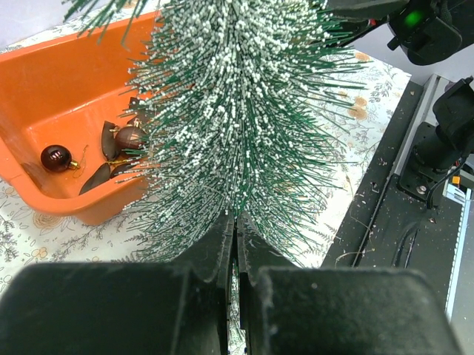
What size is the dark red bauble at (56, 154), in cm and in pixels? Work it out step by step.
Actual size ≈ 3.7 cm
Edges: (56, 145), (56, 171)
Size in pixels = 171 − 145 = 26 px
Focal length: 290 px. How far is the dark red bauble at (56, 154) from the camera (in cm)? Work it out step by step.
Depth = focal length × actual size / size in pixels = 290 × 3.7 / 26 = 41.3 cm
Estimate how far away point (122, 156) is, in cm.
42.4
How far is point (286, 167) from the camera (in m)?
0.142
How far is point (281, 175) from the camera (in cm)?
14.3
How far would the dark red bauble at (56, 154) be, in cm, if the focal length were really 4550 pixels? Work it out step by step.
Depth = focal length × actual size / size in pixels = 4550 × 3.7 / 26 = 647.5 cm
